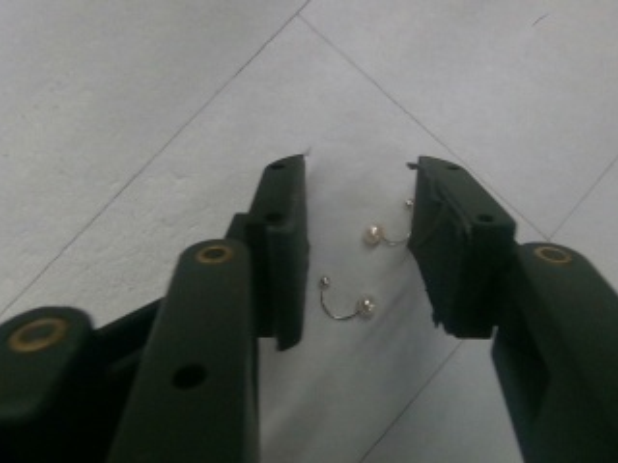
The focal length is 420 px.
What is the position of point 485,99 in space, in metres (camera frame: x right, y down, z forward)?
(0.049, -0.037, 0.113)

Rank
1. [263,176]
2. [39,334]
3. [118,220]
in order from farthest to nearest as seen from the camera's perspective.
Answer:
1. [118,220]
2. [263,176]
3. [39,334]

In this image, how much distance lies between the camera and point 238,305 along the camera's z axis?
62mm

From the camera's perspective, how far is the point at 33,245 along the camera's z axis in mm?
112

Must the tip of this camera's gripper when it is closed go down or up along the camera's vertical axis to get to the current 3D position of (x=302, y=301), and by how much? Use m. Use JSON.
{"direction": "down", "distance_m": 0.018}

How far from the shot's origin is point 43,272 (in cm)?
11.1

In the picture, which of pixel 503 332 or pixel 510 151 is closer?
pixel 503 332

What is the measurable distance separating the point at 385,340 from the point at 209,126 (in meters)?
0.073

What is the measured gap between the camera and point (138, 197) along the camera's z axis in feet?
0.369

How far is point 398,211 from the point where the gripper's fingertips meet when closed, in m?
0.014

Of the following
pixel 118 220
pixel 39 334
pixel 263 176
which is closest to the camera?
pixel 39 334

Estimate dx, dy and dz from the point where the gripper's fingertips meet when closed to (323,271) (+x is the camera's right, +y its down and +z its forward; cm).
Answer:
(-0.7, 1.5, 0.3)

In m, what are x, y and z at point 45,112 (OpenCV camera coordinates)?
(-0.070, -0.032, 0.114)

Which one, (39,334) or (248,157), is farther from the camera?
(248,157)

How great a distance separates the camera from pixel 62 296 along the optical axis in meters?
0.110

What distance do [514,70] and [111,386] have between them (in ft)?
0.398

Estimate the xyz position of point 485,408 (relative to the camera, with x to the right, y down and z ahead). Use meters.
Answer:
(0.046, 0.046, 0.107)

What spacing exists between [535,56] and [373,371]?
9.8cm

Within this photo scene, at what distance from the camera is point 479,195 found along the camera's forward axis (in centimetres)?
7.9

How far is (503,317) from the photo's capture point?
0.073m

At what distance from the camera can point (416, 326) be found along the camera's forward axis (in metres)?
0.109

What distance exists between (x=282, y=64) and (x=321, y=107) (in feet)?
0.052

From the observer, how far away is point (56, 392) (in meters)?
0.050

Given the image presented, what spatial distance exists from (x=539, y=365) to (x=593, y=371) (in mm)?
12

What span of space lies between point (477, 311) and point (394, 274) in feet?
0.114

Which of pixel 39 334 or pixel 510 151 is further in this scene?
pixel 510 151

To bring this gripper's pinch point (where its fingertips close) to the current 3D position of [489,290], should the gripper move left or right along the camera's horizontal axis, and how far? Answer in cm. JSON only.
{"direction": "right", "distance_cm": 2.2}
